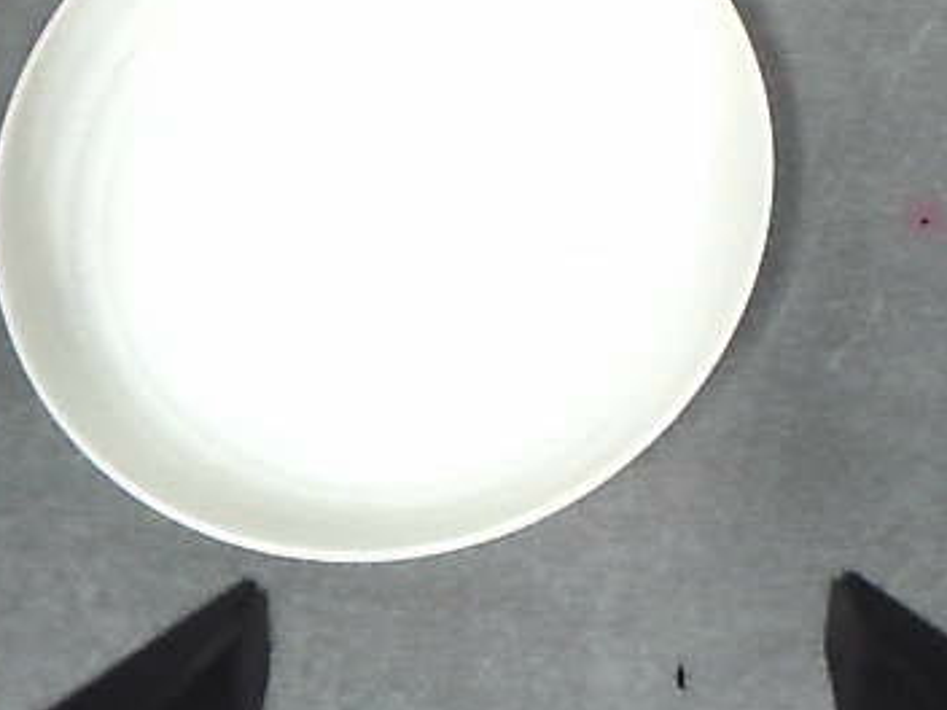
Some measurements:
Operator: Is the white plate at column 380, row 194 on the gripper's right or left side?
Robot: left
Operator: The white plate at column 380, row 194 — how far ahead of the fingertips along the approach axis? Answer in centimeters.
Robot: 21.9 cm
